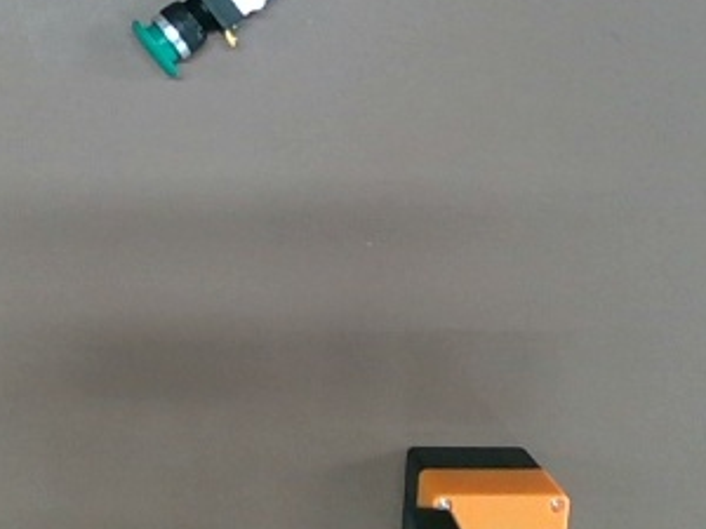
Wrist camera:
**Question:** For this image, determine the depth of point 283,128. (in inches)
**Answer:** about 20.8 inches

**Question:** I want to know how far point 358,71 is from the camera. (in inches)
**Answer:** about 20.8 inches

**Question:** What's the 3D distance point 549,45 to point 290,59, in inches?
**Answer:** about 6.0 inches

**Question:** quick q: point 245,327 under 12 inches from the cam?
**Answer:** no

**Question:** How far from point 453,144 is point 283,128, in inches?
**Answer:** about 4.0 inches

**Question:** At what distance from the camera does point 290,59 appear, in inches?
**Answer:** about 20.5 inches

